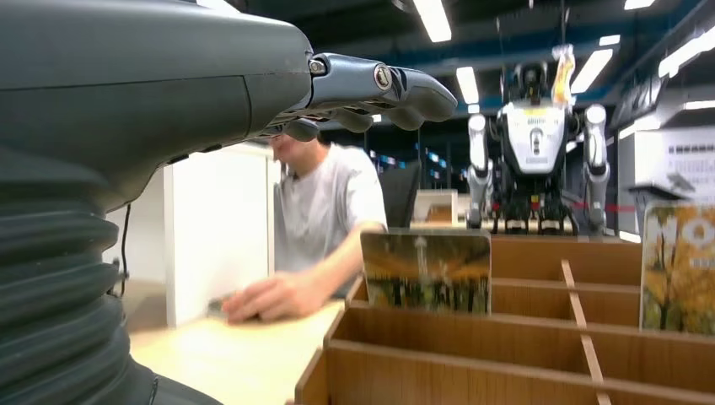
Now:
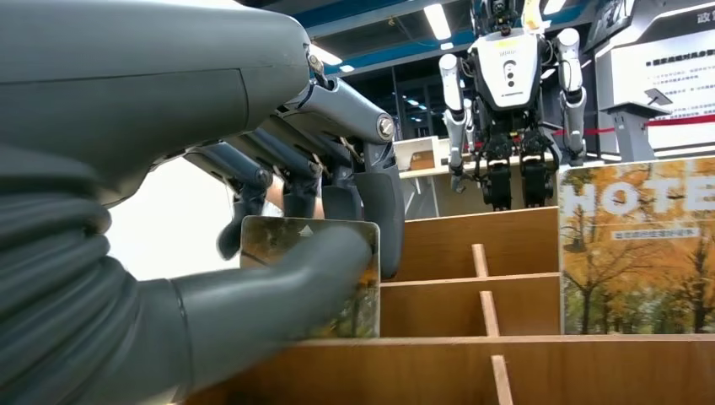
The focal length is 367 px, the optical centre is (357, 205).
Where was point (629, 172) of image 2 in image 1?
[708, 213]
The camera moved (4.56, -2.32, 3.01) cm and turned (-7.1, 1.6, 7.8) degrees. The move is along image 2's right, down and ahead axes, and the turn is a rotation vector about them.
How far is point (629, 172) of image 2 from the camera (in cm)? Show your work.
Same point in image 1: (708, 213)
Lens distortion: small
Without the rotation = (708, 213) rotated by (7.1, -1.6, -7.8) degrees = (688, 121)
Shift in x = 688 − 629 = 59 px
Pixels from centre = 688 − 357 = 331 px
Depth = (focal length × move right − pixels from centre × move ahead) ÷ shift = (367 × 4.56 − 331 × 3.01) ÷ 59 = (1673.52 − 996.31) ÷ 59 = 677.21 ÷ 59 = 11.5 cm
